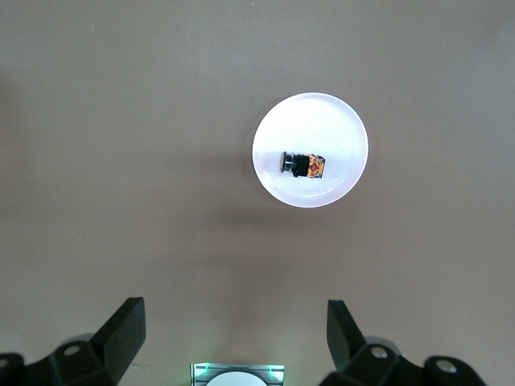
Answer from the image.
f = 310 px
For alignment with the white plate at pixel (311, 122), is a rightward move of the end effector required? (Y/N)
Y
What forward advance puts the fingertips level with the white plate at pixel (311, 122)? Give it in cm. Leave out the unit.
35
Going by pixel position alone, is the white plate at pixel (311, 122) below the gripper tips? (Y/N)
N
